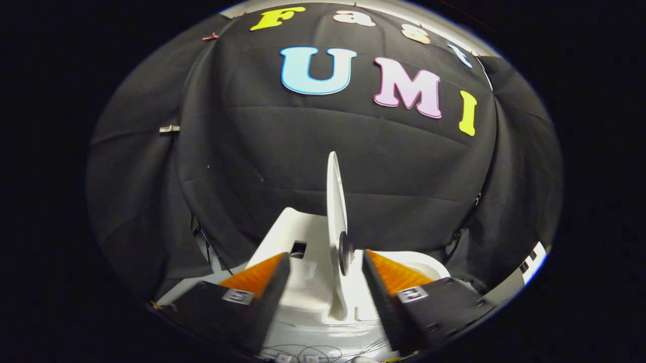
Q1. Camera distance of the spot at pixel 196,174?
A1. About 64.7 cm

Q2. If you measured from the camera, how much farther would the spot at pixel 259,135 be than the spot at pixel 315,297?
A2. About 37.2 cm

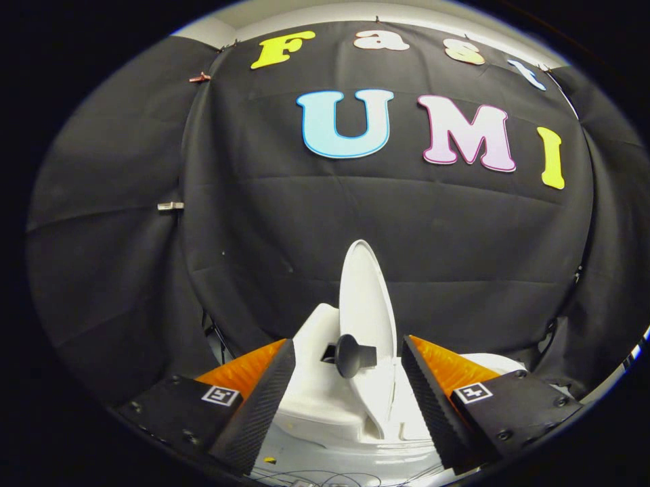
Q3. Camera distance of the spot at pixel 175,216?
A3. About 76.5 cm

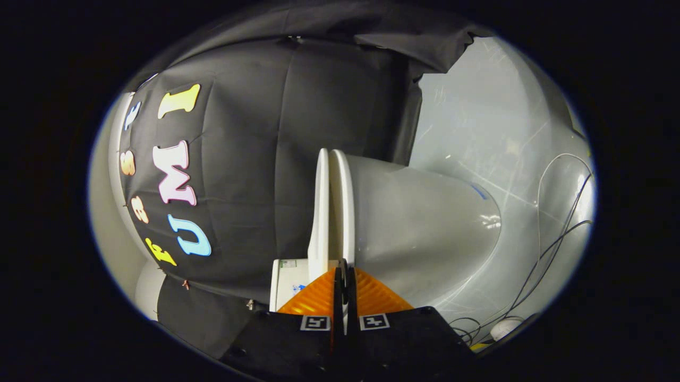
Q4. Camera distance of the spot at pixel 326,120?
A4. About 60.5 cm

